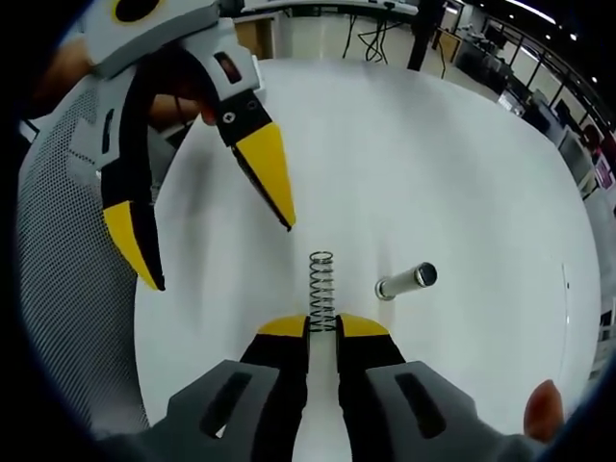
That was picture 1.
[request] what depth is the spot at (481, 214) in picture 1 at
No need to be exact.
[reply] approximately 16 cm
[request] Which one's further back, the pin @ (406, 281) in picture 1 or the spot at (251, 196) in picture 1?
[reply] the spot at (251, 196) in picture 1
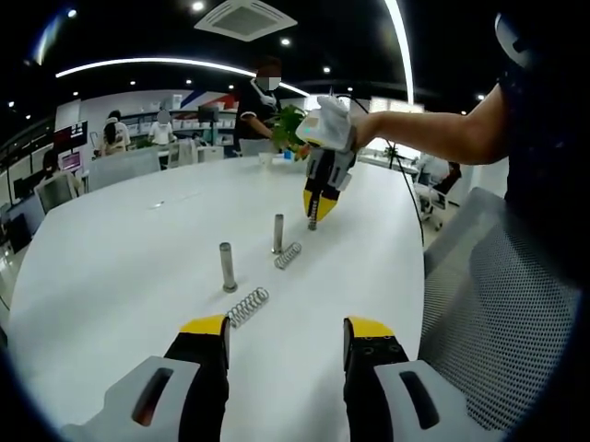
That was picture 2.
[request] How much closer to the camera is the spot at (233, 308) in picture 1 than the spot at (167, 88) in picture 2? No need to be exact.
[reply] 285 cm
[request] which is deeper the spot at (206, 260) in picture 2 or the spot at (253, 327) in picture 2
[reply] the spot at (206, 260) in picture 2
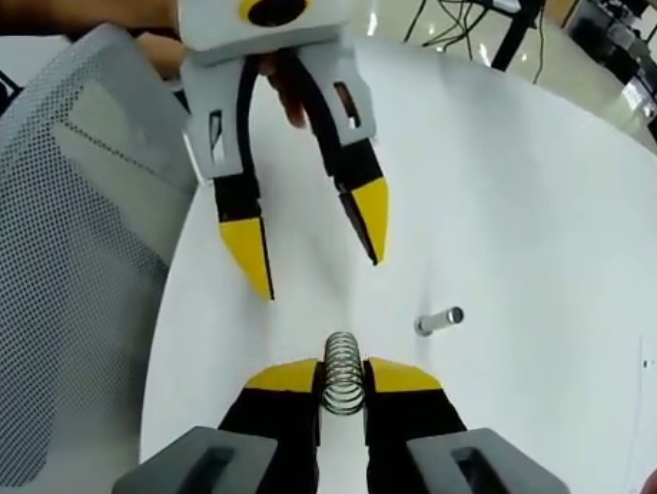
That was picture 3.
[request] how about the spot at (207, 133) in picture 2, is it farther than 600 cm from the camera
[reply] no
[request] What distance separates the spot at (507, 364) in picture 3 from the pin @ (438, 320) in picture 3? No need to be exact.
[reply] approximately 10 cm
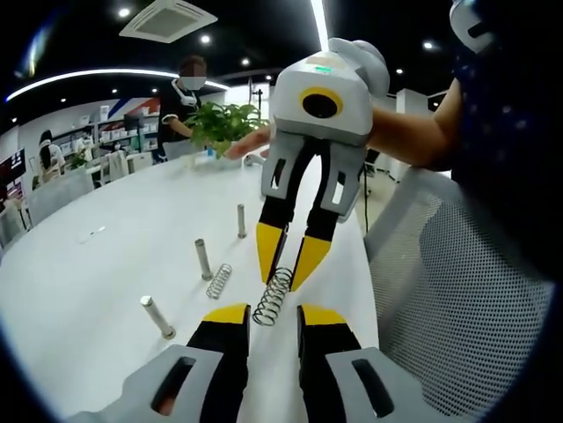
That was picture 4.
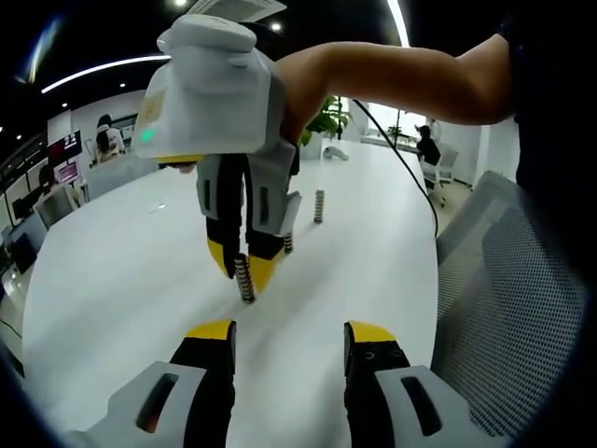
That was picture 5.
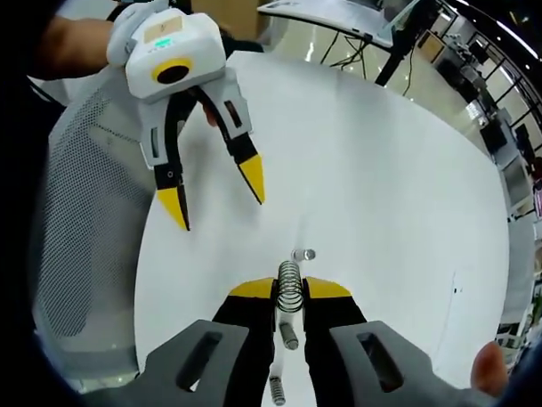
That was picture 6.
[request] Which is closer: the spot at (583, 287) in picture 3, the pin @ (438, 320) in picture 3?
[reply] the pin @ (438, 320) in picture 3
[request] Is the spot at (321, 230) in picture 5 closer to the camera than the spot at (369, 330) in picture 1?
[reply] no
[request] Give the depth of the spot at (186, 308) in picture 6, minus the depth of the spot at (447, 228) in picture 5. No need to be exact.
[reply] -9 cm
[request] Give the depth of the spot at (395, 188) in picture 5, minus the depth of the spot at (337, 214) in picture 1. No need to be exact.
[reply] 37 cm
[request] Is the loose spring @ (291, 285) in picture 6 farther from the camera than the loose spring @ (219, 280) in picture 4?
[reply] no
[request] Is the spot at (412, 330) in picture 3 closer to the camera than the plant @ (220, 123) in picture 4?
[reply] yes
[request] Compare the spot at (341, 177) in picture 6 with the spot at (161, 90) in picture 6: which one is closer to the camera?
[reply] the spot at (161, 90) in picture 6
